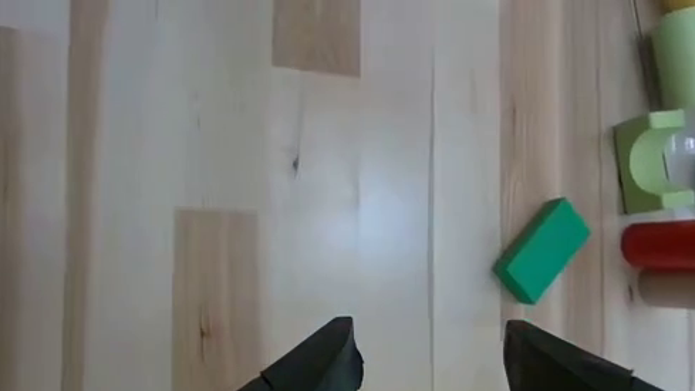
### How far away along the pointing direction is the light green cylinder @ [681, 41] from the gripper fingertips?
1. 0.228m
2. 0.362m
1.

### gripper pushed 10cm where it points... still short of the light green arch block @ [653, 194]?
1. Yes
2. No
1.

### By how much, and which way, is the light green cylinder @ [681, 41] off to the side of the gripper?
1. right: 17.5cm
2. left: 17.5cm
1.

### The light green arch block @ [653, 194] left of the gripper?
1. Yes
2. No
2.

